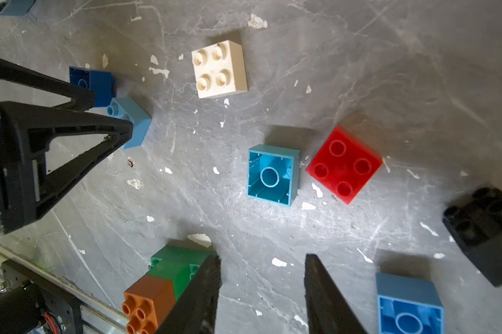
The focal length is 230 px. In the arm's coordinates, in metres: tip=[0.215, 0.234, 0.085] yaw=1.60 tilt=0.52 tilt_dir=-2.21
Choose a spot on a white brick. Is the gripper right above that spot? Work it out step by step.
White brick: pixel (217, 60)
Going straight down, the gripper lands at: (303, 195)
Gap right in the image ~ -0.055 m
Gap up in the image ~ 0.090 m
Image right, in the arm's axes = (cos(yaw), sin(yaw)) = (cos(1.60), sin(1.60)) = (-0.029, 1.000)
Image up, in the arm's axes = (-sin(yaw), cos(yaw)) = (-1.000, -0.029)
Move = gap right * image right + gap up * image up = -0.055 * (-0.029, 1.000) + 0.090 * (-1.000, -0.029) = (-0.088, -0.058) m
Target = tip + move = (0.215, 0.234) + (-0.088, -0.058) = (0.127, 0.176) m
Length of the move = sqrt((-0.088)**2 + (-0.058)**2) = 0.105 m
Lined up (within 0.02 m)? 0.105 >= 0.02, so no
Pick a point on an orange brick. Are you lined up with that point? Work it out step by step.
Orange brick: pixel (150, 299)
Going straight down, the gripper lands at: (303, 195)
Gap right in the image ~ -0.096 m
Gap up in the image ~ -0.069 m
Image right, in the arm's axes = (cos(yaw), sin(yaw)) = (cos(1.60), sin(1.60)) = (-0.029, 1.000)
Image up, in the arm's axes = (-sin(yaw), cos(yaw)) = (-1.000, -0.029)
Move = gap right * image right + gap up * image up = -0.096 * (-0.029, 1.000) + (-0.069) * (-1.000, -0.029) = (0.072, -0.094) m
Target = tip + move = (0.215, 0.234) + (0.072, -0.094) = (0.287, 0.140) m
Length of the move = sqrt(0.072**2 + (-0.094)**2) = 0.118 m
Lined up (within 0.02 m)? 0.118 >= 0.02, so no
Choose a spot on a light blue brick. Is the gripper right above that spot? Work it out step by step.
Light blue brick: pixel (123, 108)
Going straight down, the gripper lands at: (303, 195)
Gap right in the image ~ -0.158 m
Gap up in the image ~ 0.058 m
Image right, in the arm's axes = (cos(yaw), sin(yaw)) = (cos(1.60), sin(1.60)) = (-0.029, 1.000)
Image up, in the arm's axes = (-sin(yaw), cos(yaw)) = (-1.000, -0.029)
Move = gap right * image right + gap up * image up = -0.158 * (-0.029, 1.000) + 0.058 * (-1.000, -0.029) = (-0.053, -0.160) m
Target = tip + move = (0.215, 0.234) + (-0.053, -0.160) = (0.162, 0.074) m
Length of the move = sqrt((-0.053)**2 + (-0.160)**2) = 0.169 m
Lined up (within 0.02 m)? 0.169 >= 0.02, so no
